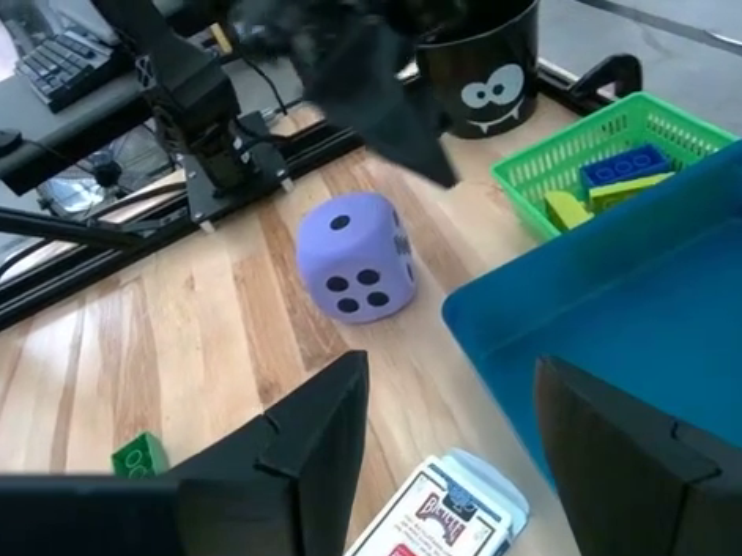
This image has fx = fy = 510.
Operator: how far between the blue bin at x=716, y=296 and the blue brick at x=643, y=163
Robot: 0.135 m or so.
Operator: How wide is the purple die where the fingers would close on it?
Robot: Just about 0.090 m.
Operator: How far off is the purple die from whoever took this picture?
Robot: Close to 0.379 m.
